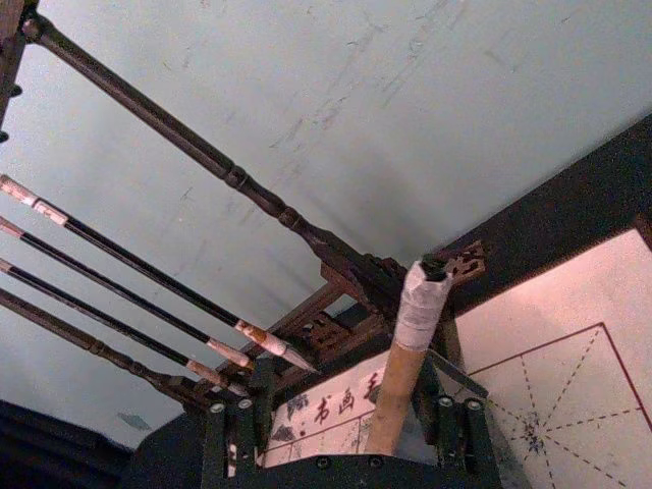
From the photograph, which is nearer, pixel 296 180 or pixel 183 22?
pixel 183 22

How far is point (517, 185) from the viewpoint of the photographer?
0.342 m

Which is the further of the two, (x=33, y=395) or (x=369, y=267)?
(x=33, y=395)

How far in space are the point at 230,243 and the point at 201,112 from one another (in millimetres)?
150

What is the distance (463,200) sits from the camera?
0.360m

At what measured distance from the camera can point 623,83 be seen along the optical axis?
0.279 metres

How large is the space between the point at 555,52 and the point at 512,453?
0.261 meters

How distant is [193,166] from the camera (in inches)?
14.88

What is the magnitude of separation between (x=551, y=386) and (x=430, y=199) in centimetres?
18.7

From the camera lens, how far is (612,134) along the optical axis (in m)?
0.302

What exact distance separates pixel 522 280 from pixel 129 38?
13.61 inches

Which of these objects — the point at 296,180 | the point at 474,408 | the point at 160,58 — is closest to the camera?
the point at 474,408

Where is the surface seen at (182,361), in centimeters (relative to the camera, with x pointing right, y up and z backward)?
(-12.3, -10.1, -34.9)

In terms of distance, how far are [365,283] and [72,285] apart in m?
0.455

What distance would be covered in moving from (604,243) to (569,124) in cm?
10.6

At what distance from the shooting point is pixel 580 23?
260mm

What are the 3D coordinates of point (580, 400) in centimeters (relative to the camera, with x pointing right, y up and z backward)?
(13.7, -8.3, -21.2)

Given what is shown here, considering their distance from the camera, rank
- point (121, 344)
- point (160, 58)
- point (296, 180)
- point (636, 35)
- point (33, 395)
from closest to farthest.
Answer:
point (636, 35) → point (160, 58) → point (296, 180) → point (121, 344) → point (33, 395)

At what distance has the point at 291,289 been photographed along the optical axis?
1.555 feet

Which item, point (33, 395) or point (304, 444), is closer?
point (304, 444)

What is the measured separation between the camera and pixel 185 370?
643mm

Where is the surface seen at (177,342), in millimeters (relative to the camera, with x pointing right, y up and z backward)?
(-215, -145, -590)

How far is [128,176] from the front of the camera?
39.7cm
